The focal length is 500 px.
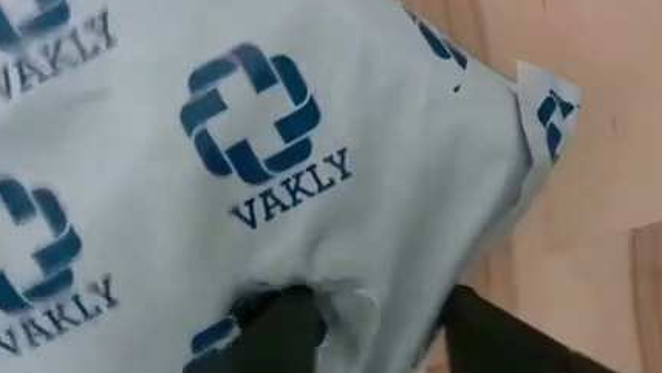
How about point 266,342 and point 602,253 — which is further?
point 602,253

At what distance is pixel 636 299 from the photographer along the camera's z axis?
14.6cm

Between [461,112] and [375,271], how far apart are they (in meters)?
0.034

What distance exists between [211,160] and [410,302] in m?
0.048

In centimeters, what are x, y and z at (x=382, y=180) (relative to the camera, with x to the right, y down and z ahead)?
(1.0, -0.1, 9.3)

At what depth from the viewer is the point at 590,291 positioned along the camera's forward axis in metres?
0.142

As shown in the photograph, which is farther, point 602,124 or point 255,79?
point 602,124

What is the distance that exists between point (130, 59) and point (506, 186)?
7.2 centimetres

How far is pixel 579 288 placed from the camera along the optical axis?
141 mm

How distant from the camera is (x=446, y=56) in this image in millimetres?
94

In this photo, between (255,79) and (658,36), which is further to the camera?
(658,36)

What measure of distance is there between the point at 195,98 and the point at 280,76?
0.014 metres

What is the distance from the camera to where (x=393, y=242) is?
9.6cm

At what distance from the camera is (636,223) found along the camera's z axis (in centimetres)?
14.2

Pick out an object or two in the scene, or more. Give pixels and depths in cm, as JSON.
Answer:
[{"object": "packet", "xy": [223, 171], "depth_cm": 8.5}]

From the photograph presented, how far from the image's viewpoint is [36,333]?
84mm

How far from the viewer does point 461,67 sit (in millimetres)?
95

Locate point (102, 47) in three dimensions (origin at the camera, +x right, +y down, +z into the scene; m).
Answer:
(-0.036, -0.022, 0.081)
